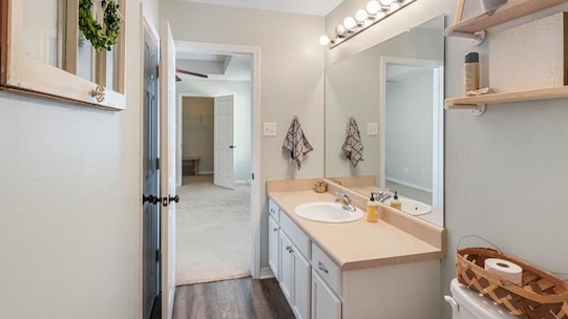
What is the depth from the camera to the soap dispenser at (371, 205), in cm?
188.0
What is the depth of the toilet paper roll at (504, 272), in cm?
100.9
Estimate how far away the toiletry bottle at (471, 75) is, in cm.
127.0
